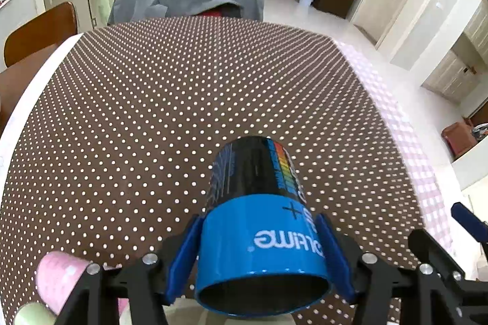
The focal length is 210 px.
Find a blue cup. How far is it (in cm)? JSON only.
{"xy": [261, 259], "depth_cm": 7.3}
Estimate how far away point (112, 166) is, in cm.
17.8
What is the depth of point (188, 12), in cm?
47.7
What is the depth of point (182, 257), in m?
0.078
